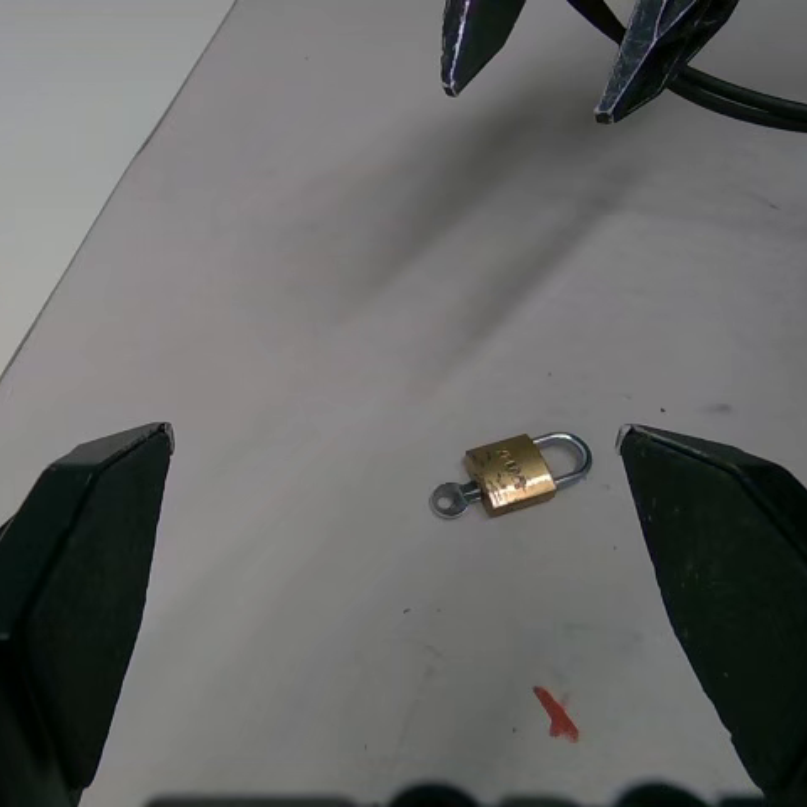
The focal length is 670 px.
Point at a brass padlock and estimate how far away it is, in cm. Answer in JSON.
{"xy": [511, 474], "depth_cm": 21.8}
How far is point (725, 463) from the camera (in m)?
0.080
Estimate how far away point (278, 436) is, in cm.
23.8
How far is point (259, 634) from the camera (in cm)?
19.6
